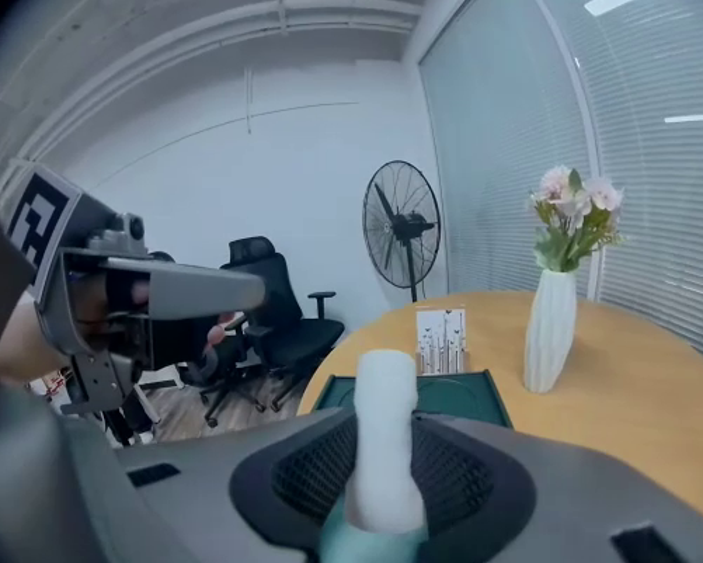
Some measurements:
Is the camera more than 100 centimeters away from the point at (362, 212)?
yes
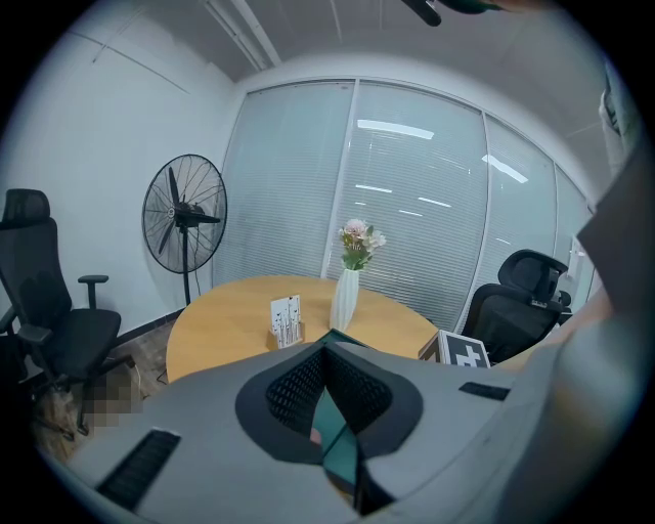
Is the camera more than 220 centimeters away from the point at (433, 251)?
no
